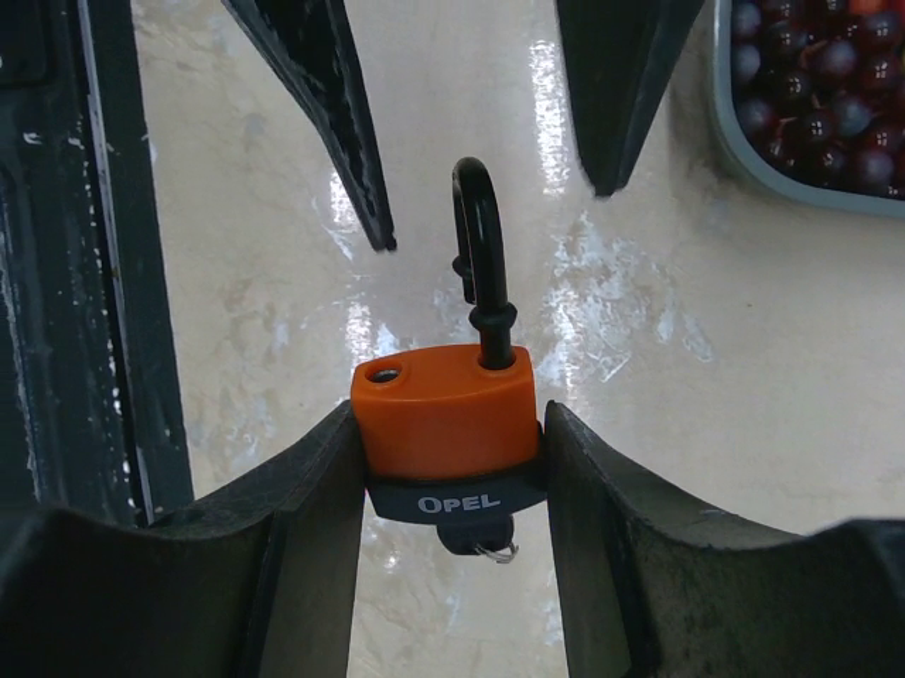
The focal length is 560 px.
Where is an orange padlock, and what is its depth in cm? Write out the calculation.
Position in the image: (444, 413)
Opposite edges: (352, 385), (526, 352)
Apparent size = √((526 − 352)² + (385 − 352)²) = 177 px
Physical size ≈ 4.1 cm
Distance from the camera = focal length × physical size / apparent size = 560 × 4.1 / 177 = 13.0 cm
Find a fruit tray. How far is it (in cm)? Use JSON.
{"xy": [809, 71], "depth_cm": 27.1}
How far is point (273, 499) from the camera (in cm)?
8.3
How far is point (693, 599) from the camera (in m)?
0.054
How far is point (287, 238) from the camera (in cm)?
34.8
